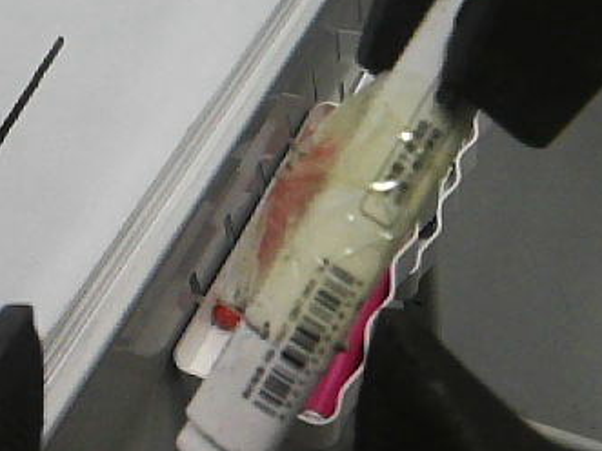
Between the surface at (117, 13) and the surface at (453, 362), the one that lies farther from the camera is the surface at (117, 13).
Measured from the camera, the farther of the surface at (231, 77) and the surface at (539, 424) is the surface at (539, 424).
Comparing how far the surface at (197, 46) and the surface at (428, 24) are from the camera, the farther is the surface at (197, 46).
